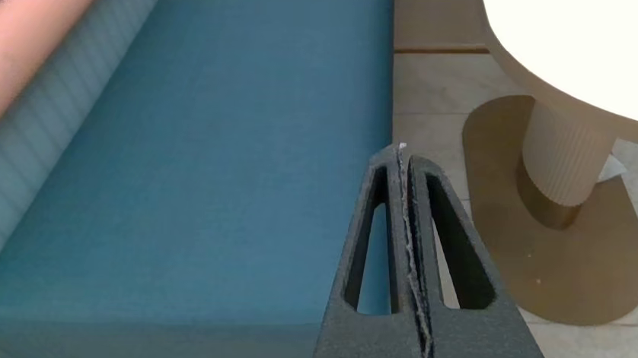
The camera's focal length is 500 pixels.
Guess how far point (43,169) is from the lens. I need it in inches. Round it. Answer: Around 28 inches.
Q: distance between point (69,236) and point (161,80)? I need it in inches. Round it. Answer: Looks like 13 inches.
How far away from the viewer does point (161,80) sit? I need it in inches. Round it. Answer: It's about 33 inches away.
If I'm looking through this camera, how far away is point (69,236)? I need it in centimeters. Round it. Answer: I'd say 63 centimeters.
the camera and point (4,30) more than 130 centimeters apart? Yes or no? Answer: No.
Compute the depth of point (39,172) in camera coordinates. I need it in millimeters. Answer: Maybe 702 millimeters.
